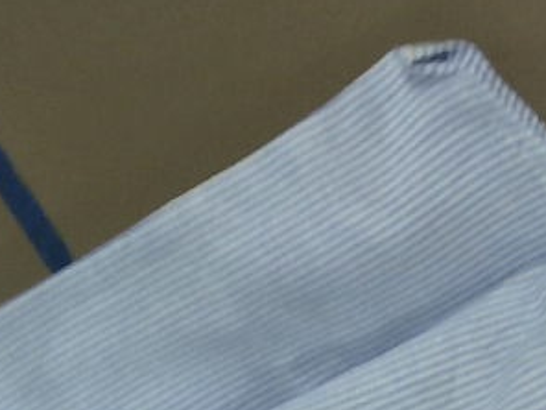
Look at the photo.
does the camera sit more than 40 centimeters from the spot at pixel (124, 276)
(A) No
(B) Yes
A

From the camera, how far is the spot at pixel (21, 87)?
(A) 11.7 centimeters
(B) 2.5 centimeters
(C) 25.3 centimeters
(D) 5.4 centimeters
C

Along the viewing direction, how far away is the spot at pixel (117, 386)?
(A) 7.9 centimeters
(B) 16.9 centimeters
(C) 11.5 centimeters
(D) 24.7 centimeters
D

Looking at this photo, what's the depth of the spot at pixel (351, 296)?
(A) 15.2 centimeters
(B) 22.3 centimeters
B

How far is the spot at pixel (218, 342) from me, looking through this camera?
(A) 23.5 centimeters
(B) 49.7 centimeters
A

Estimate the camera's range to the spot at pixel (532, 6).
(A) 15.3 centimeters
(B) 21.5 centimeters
B

